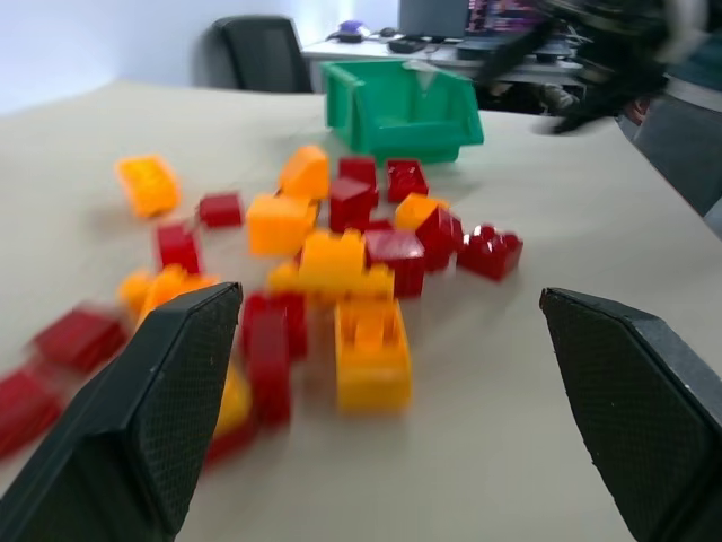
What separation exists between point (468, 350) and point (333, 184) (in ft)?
0.540

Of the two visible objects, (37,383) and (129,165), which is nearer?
(37,383)

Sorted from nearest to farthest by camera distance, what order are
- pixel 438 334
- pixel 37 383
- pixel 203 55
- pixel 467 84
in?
pixel 37 383 < pixel 438 334 < pixel 467 84 < pixel 203 55

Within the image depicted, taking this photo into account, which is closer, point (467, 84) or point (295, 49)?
point (467, 84)

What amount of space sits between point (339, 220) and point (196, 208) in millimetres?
130

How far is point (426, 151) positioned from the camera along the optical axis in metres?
0.446

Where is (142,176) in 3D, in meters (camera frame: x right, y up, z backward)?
(-0.168, 0.075, -0.340)

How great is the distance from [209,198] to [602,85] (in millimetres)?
285

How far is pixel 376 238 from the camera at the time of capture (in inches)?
10.19

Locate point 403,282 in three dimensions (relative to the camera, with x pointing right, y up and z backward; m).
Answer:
(0.024, -0.005, -0.255)

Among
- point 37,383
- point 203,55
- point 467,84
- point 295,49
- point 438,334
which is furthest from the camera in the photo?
point 295,49

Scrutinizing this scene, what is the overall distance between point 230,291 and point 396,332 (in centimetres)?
11.9

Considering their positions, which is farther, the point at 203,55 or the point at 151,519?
the point at 203,55

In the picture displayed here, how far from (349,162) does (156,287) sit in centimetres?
20.7

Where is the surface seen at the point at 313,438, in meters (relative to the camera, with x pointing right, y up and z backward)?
(-0.020, -0.069, -0.184)

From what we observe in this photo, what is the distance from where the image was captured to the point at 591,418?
0.082 meters

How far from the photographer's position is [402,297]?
0.262m

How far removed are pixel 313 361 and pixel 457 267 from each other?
0.410ft

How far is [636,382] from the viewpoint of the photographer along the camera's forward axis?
0.069 metres

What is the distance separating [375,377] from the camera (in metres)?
0.185

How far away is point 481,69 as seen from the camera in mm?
347

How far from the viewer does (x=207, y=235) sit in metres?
0.321

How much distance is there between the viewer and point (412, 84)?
0.543 metres
